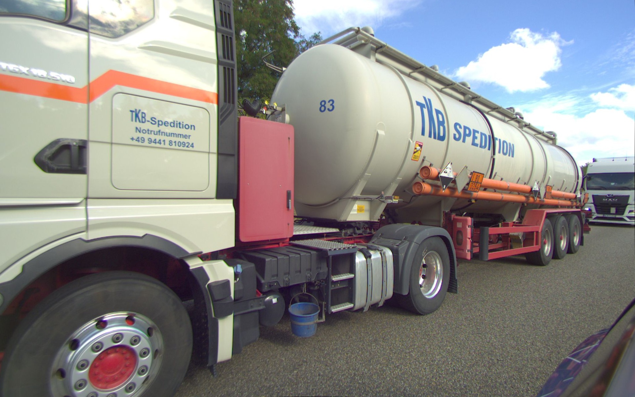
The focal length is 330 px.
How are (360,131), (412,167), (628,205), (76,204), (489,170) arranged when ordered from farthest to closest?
(628,205)
(489,170)
(412,167)
(360,131)
(76,204)

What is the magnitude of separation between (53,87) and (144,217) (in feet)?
2.69

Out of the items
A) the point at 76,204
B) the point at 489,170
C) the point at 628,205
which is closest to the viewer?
the point at 76,204

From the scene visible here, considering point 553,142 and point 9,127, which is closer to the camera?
point 9,127

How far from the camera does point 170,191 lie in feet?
7.20

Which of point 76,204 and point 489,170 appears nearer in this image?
point 76,204

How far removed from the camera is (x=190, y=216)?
2248 mm

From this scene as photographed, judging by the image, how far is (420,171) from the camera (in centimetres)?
447

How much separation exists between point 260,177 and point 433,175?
98.8 inches

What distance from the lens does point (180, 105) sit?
86.6 inches

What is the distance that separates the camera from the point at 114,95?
196cm

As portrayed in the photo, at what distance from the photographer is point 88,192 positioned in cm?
188

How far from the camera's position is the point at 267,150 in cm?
301

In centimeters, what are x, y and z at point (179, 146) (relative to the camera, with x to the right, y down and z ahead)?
(-90, -31, 221)

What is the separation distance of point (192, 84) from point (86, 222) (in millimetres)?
1080

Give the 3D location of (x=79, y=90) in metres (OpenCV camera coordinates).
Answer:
(-1.32, -0.57, 1.85)

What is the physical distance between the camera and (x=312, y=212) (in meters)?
4.77

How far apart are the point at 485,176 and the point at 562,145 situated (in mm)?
6817

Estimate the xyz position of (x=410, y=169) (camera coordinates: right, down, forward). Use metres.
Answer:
(1.35, -0.33, 4.54)

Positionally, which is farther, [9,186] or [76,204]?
[76,204]

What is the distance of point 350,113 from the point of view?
375 cm

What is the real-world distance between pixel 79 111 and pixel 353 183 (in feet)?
9.50

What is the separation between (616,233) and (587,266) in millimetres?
9842
